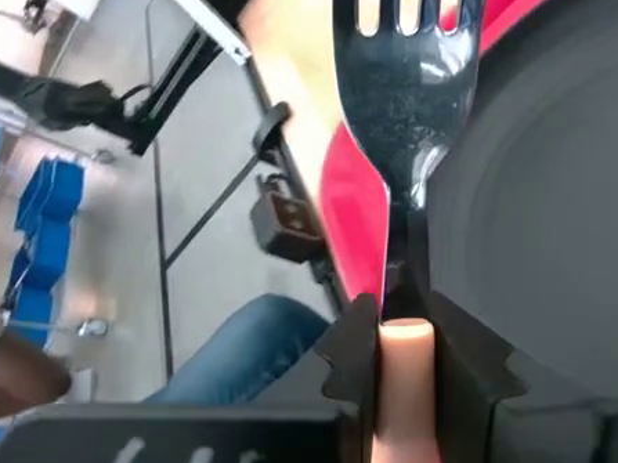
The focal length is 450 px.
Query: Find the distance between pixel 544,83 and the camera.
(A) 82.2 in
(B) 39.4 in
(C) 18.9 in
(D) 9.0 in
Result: D
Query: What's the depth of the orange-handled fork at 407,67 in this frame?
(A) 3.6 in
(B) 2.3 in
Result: A
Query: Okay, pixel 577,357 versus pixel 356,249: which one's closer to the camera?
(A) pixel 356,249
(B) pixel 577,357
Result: B
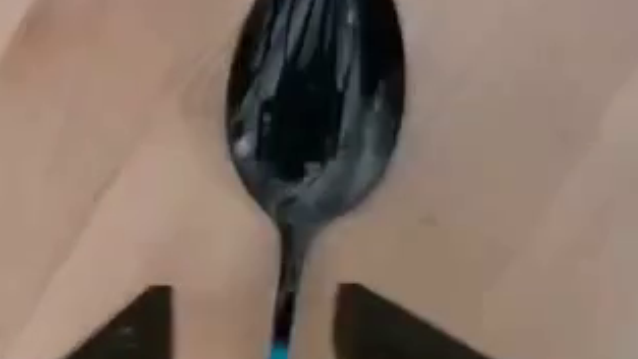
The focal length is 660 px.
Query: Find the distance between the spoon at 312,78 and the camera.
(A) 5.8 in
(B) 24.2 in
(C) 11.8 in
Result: A
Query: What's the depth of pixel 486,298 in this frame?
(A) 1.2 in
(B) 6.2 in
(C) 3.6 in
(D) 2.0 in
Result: B
